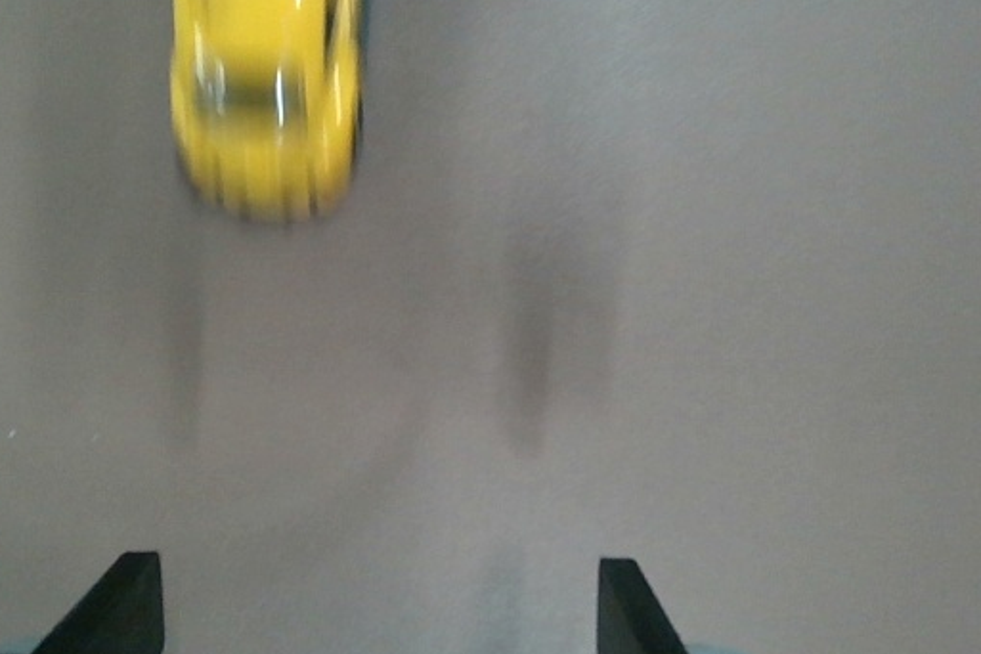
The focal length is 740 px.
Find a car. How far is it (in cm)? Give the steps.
Position in the image: (272, 21)
Edge pixels: (172, 23), (361, 32)
Size in pixels = √((361 - 172)² + (32 - 23)²) = 189 px
Actual size ≈ 4.1 cm
Depth = focal length · actual size / size in pixels = 740 · 4.1 / 189 = 16.1 cm
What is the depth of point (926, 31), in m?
0.194
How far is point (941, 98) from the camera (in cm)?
19.4
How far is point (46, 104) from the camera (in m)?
0.197
